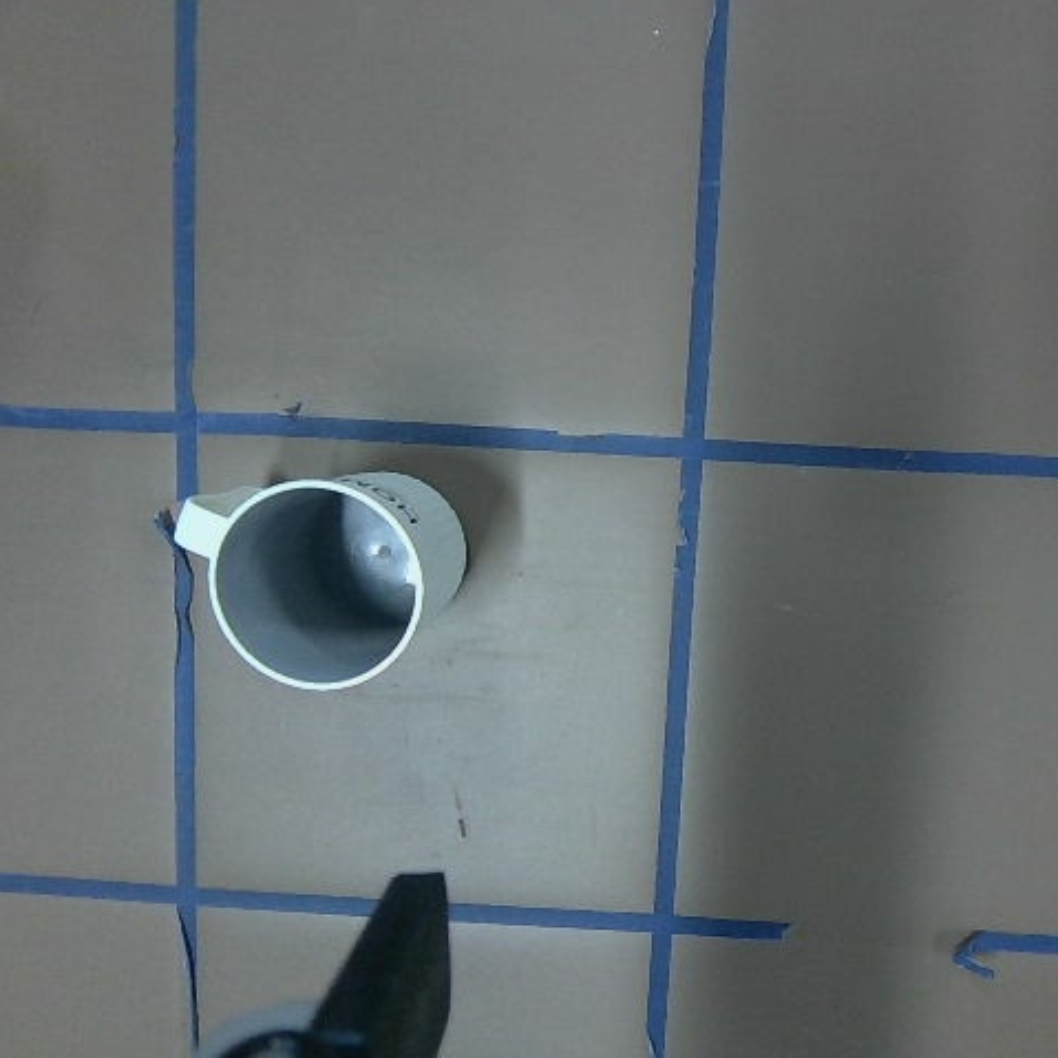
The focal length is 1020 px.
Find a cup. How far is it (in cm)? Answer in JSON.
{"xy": [330, 570], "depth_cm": 49.3}
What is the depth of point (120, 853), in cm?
51.4
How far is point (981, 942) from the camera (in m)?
0.51
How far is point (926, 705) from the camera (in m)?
0.50
